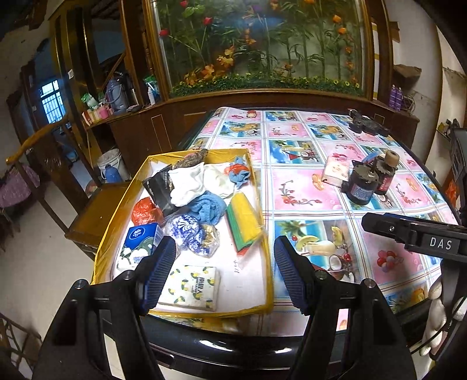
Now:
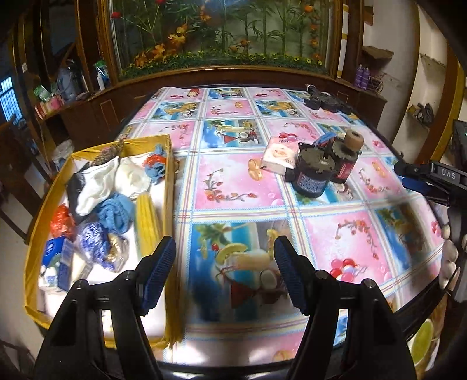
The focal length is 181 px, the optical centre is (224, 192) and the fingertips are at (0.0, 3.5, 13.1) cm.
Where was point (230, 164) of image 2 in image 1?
[297, 176]
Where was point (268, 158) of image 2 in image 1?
[329, 173]
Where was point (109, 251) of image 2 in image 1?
[204, 238]
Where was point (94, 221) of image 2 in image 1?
[185, 213]
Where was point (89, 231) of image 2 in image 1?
[183, 220]
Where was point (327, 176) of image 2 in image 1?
[373, 187]
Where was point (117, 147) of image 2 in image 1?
[202, 154]
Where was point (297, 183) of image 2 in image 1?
[351, 192]
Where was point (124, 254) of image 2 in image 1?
[217, 241]
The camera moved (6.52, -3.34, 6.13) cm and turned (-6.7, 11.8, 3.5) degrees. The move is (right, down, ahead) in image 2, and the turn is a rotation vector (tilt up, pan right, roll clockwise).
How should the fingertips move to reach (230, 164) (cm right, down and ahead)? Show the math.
Same point in image 1: (297, 176)
Lens distortion: too large to triangulate
Depth by eye ~ 31.2 cm
Right of the camera = (x - centre x) * depth / focal length = (230 - 224) * 31.2 / 181 = 1.0 cm
Down from the camera = (y - centre y) * depth / focal length = (164 - 192) * 31.2 / 181 = -4.8 cm
Offset = (right, down, depth) - fingertips = (1.0, -4.8, 31.2) - (0.0, 3.5, 13.1) = (1.0, -8.3, 18.1) cm
Between the fingers? no
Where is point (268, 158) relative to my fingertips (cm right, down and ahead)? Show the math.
Same point in image 1: (329, 173)
Lens distortion: too large to triangulate
Depth by eye ~ 28.7 cm
Right of the camera ~ 7.3 cm
Down from the camera ~ -5.6 cm
Offset = (right, down, depth) - fingertips = (7.3, -5.6, 28.7) - (0.0, 3.5, 13.1) = (7.3, -9.1, 15.6) cm
Between the fingers? no
